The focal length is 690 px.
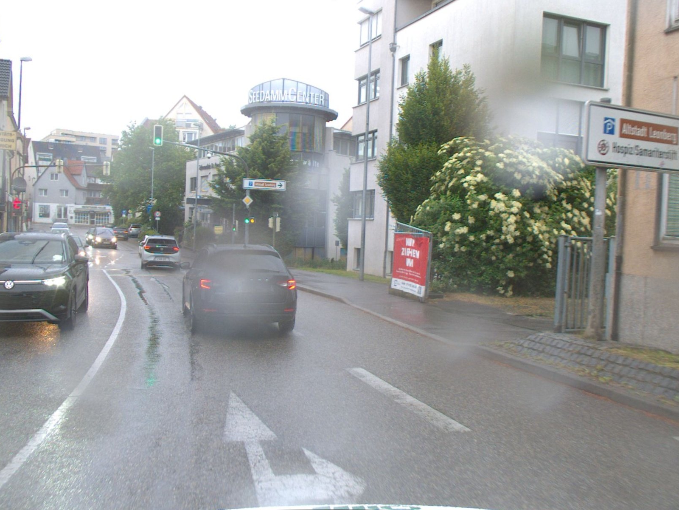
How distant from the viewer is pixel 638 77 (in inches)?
437

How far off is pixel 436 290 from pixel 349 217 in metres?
23.3

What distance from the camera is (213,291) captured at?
34.8 ft

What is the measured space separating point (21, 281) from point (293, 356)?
16.4 feet

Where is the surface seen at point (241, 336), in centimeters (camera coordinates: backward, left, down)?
(-1049, 151, 119)

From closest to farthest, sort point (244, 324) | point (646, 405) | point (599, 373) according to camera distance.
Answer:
point (646, 405), point (599, 373), point (244, 324)

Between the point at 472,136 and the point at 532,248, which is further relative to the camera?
the point at 472,136

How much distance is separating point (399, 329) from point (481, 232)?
29.2 ft

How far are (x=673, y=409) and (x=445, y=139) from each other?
1805cm

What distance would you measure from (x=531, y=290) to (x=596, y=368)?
45.0 feet

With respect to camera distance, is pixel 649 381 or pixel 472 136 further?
pixel 472 136

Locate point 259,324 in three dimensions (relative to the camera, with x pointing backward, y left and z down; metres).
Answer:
(-10.65, 1.25, 1.02)

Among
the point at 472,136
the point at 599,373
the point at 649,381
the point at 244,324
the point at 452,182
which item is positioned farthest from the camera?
the point at 472,136

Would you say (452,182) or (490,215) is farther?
(452,182)

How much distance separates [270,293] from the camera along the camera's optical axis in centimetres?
1057

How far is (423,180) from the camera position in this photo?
23249 millimetres

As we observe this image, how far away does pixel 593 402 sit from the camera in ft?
22.7

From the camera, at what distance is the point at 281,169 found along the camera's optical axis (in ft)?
179

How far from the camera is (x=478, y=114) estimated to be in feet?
77.1

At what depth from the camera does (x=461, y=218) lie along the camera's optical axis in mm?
21583

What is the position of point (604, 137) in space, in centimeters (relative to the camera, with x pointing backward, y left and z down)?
(-867, -335, -141)

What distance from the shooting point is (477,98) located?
78.4 feet

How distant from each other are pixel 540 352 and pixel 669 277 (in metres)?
3.05
